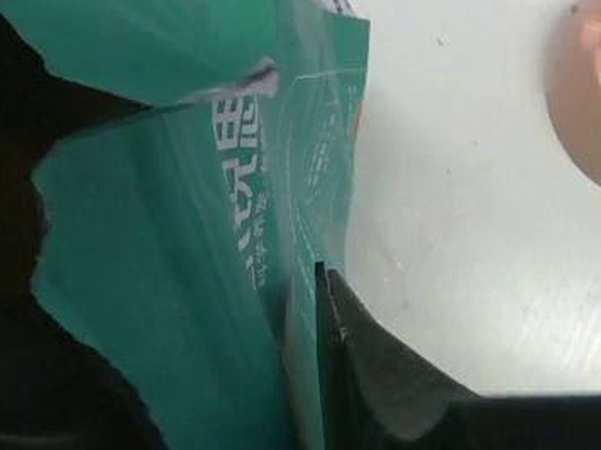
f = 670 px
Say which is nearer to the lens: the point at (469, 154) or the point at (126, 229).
The point at (126, 229)
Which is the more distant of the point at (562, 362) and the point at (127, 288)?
The point at (562, 362)
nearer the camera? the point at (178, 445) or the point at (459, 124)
The point at (178, 445)
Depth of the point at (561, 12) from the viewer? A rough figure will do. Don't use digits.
Forty-three centimetres
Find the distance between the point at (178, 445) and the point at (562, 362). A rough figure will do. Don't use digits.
Thirty-seven centimetres
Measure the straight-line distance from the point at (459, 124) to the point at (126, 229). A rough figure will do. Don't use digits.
Thirty-eight centimetres
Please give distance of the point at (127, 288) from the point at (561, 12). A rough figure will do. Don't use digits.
Forty-two centimetres
